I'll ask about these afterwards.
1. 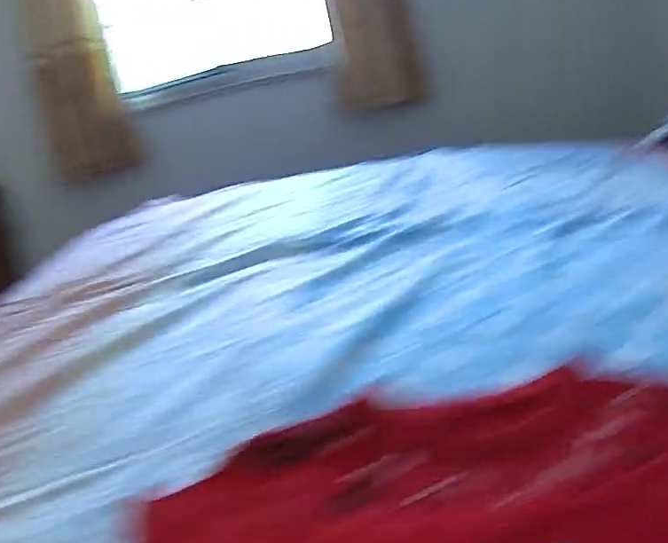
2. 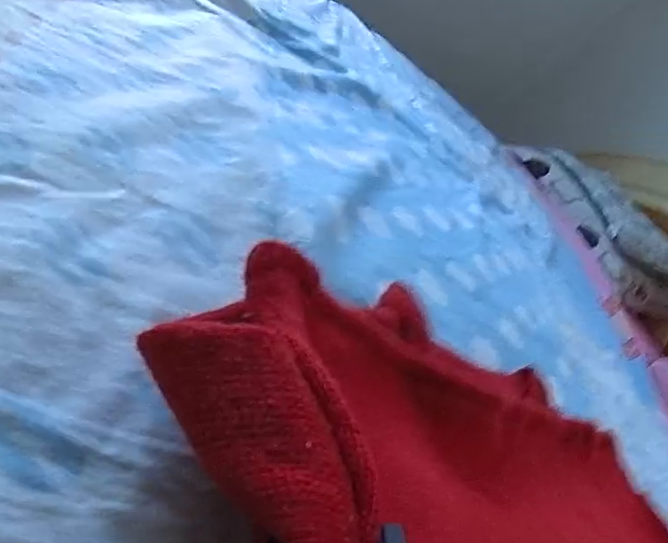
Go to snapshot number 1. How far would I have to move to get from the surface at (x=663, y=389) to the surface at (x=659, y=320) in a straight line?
It's about 11.3 centimetres.
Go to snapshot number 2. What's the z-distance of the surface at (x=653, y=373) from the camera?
88.0 centimetres.
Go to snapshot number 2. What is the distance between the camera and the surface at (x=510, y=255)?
I'd say 55.2 centimetres.
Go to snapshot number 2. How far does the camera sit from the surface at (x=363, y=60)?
The depth is 81.6 centimetres.
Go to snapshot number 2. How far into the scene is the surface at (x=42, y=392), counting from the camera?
Maybe 12.3 centimetres.
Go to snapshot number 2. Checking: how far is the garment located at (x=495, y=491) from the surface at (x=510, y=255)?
I get 37.4 centimetres.
